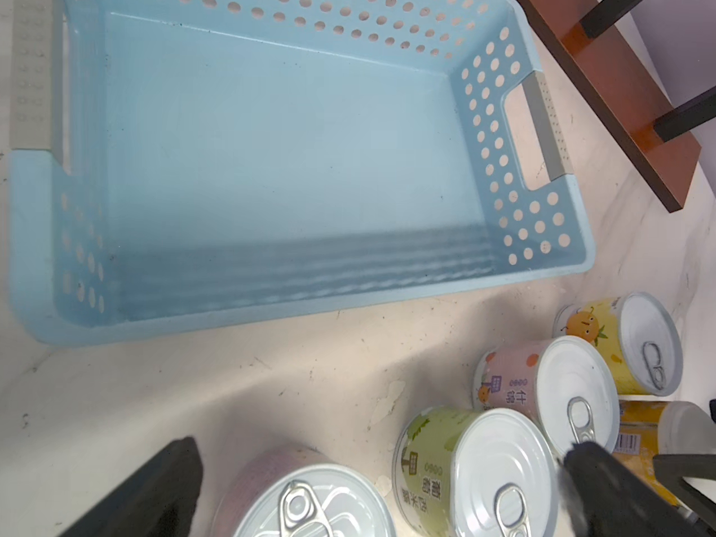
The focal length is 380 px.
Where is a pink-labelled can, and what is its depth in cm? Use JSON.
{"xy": [548, 377], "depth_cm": 23.9}
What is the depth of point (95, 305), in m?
0.169
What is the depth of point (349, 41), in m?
0.299
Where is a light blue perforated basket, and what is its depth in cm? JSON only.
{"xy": [263, 159], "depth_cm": 25.5}
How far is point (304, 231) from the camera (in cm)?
25.5
